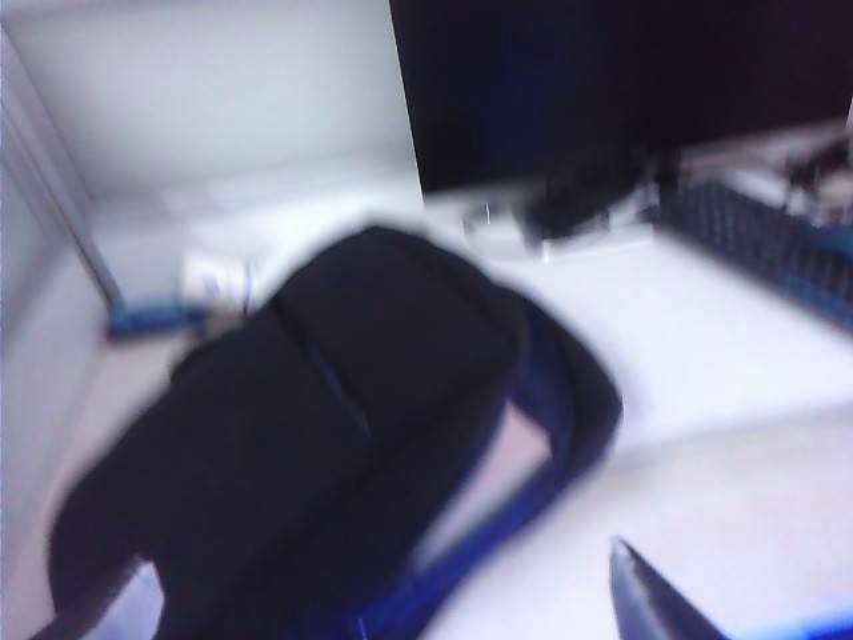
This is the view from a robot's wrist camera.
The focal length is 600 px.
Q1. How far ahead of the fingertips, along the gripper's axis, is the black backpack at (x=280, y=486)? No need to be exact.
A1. 9 inches

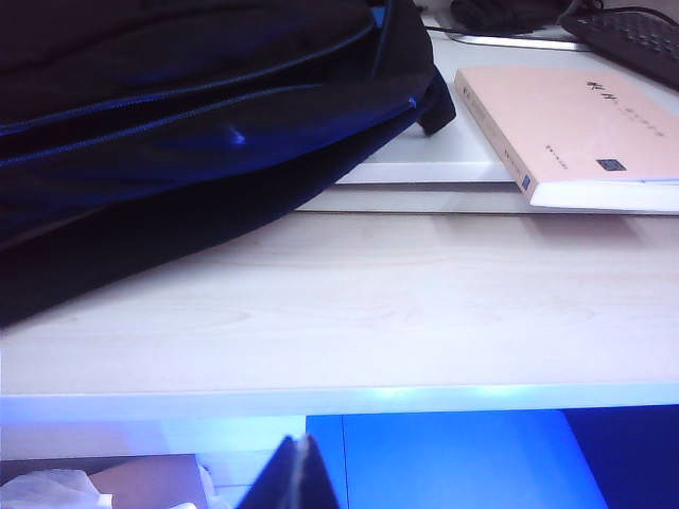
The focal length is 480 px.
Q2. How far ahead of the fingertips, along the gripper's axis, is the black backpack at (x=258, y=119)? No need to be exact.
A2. 7 inches

